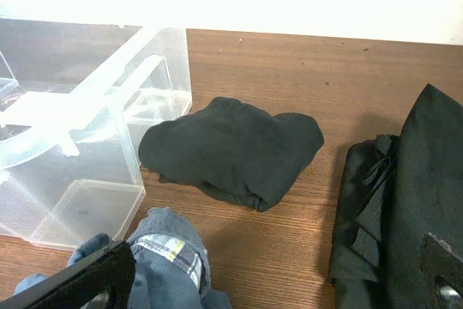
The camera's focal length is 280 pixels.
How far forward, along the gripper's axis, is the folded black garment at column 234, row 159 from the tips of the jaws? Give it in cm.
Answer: 16.6 cm
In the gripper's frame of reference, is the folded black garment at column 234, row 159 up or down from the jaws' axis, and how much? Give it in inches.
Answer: 1.7 in down
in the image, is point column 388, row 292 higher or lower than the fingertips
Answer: lower
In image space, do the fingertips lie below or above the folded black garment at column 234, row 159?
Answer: below
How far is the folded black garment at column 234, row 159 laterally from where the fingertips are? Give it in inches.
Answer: 1.2 in left
